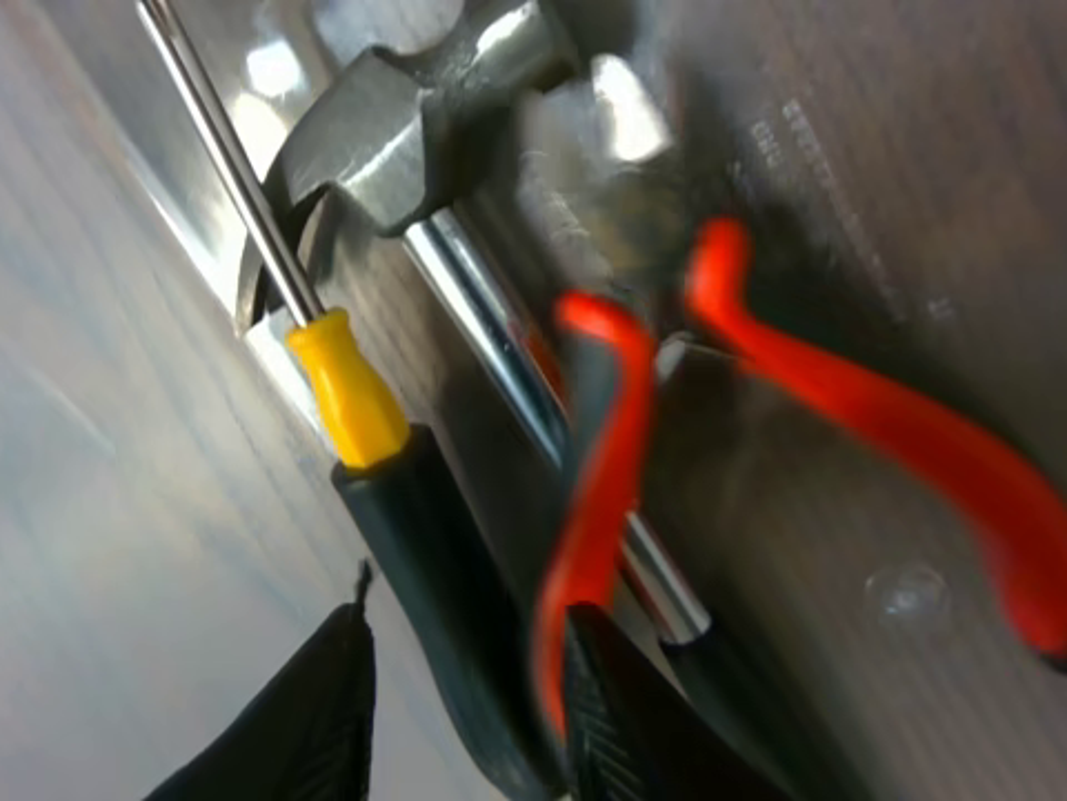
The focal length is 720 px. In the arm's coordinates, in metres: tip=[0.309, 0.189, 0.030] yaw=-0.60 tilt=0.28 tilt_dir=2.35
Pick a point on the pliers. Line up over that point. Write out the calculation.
Pliers: pixel (956, 457)
Spot straight below the gripper: (528, 501)
Offset right in the picture ≈ 0.064 m
Offset up in the picture ≈ 0.021 m
Picture right, in the arm's axes = (cos(yaw), sin(yaw)) = (cos(-0.60), sin(-0.60)) = (0.825, -0.565)
Picture up, in the arm's axes = (-sin(yaw), cos(yaw)) = (0.565, 0.825)
Move = offset right * picture right + offset up * picture up = 0.064 * (0.825, -0.565) + 0.021 * (0.565, 0.825) = (0.065, -0.019) m
Goal = tip + move = (0.309, 0.189) + (0.065, -0.019) = (0.374, 0.170) m
Length of the move = sqrt(0.065^2 + (-0.019)^2) = 0.068 m
Lined up before the move (within 0.02 m)? 0.068 >= 0.02, so no
